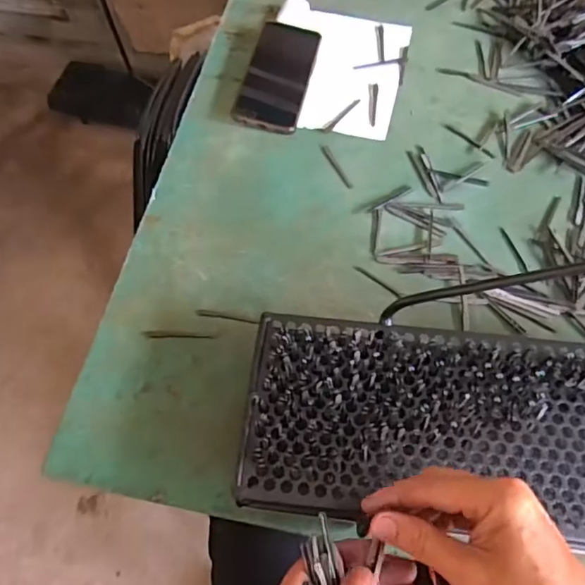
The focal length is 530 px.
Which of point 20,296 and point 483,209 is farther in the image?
point 20,296

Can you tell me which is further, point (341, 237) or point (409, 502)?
point (341, 237)

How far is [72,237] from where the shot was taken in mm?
1299

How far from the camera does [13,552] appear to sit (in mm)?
995

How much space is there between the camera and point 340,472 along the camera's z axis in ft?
1.208

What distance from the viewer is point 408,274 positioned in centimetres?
52.3

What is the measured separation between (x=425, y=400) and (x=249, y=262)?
23.1 cm

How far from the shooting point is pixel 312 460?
14.62 inches

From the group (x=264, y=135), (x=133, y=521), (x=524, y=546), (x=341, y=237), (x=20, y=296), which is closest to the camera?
(x=524, y=546)

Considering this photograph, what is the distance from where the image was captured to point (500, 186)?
0.569 meters

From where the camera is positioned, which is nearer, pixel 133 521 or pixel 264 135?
pixel 264 135

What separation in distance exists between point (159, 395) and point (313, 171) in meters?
0.287

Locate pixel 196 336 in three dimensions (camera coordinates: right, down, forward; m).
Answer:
(-0.089, 0.041, 0.498)

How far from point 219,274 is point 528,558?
36.0 centimetres

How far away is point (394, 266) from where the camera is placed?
1.732 feet

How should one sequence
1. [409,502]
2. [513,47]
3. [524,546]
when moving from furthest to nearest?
1. [513,47]
2. [409,502]
3. [524,546]

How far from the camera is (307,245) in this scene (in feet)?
1.779

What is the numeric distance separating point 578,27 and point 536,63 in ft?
0.202

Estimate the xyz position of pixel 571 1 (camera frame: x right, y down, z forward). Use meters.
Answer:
(0.351, -0.367, 0.670)

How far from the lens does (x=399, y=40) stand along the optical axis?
2.259 ft

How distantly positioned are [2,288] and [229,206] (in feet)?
3.017

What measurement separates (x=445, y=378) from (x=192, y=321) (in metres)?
0.239

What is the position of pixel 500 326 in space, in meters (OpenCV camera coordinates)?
(0.192, 0.031, 0.490)
